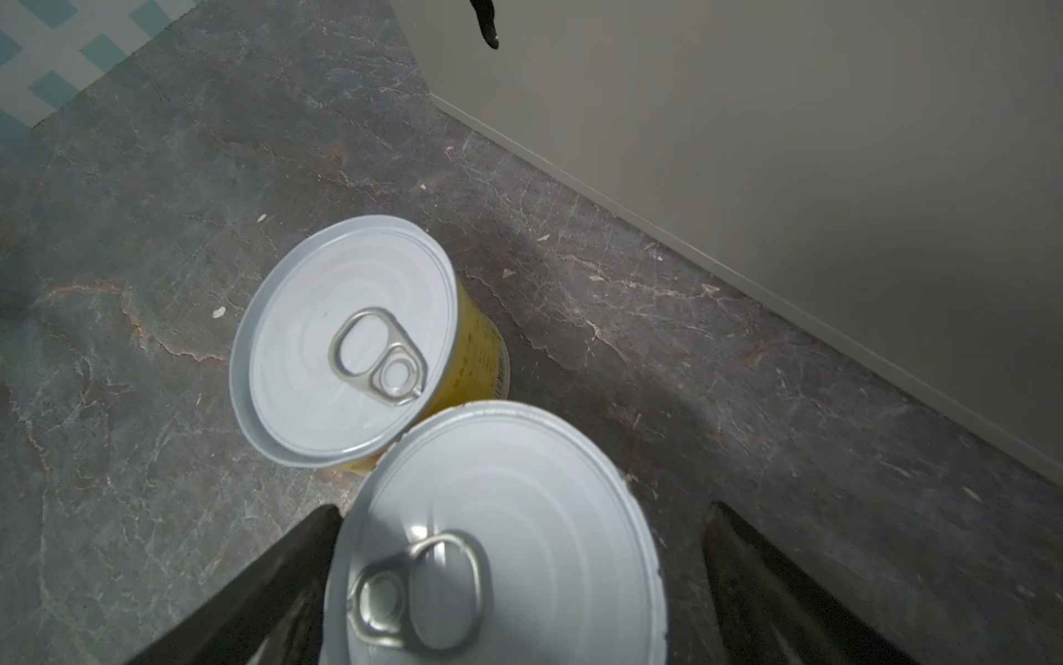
Judging by the image, how wide do you think the small round can at [367, 342] is?
(A) 7.5 centimetres
(B) 1.4 centimetres
(C) 2.5 centimetres
(D) 4.3 centimetres
Answer: (A) 7.5 centimetres
